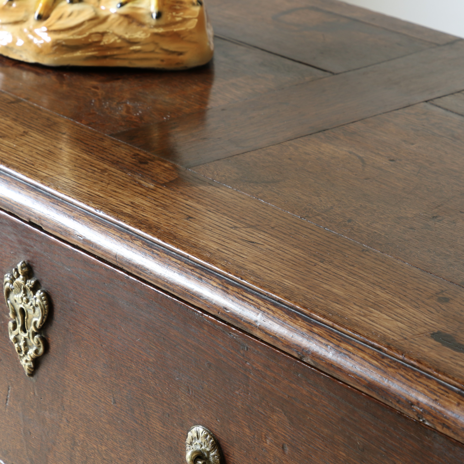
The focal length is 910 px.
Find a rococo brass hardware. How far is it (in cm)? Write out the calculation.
Position in the image: (25, 313)
Opposite edges: (21, 261), (31, 375)
Span in pixels = sqrt((31 - 21)^2 + (375 - 261)^2) = 114 px
True span ≈ 7.6 cm
Distance = focal length * true span / span in pixels = 910 * 7.6 / 114 = 60.7 cm
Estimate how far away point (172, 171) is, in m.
0.59
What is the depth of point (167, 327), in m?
0.53
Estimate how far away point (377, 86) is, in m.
0.76
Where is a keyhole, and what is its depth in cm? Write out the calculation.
Position in the image: (22, 320)
Opposite edges: (21, 306), (23, 334)
Span in pixels = sqrt((23 - 21)^2 + (334 - 306)^2) = 28 px
True span ≈ 1.9 cm
Distance = focal length * true span / span in pixels = 910 * 1.9 / 28 = 61.8 cm
